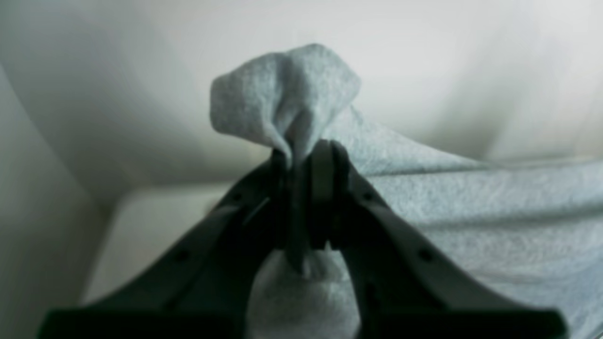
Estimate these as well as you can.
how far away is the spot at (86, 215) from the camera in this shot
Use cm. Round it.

64 cm.

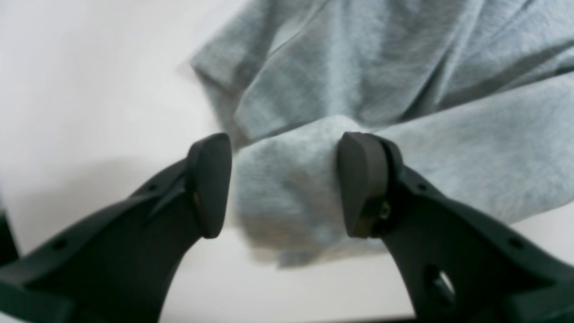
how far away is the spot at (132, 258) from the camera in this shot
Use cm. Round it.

6 cm.

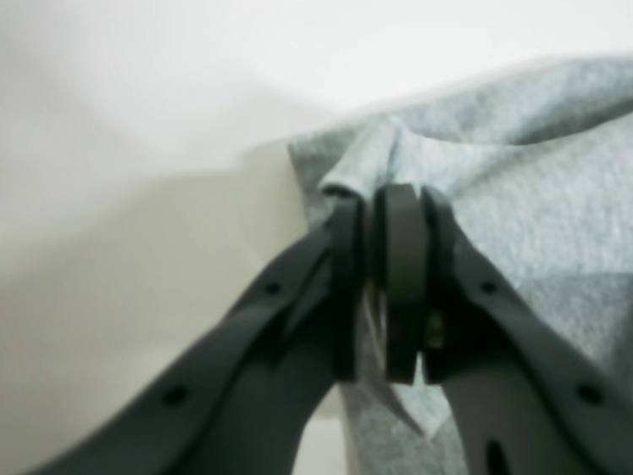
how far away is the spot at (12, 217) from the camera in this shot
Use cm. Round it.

19 cm.

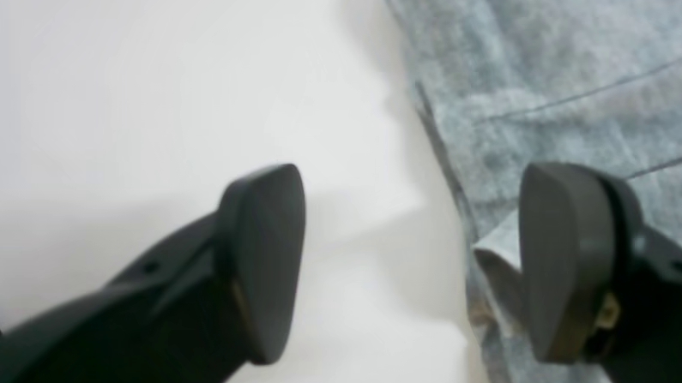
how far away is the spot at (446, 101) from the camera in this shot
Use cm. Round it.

18 cm.

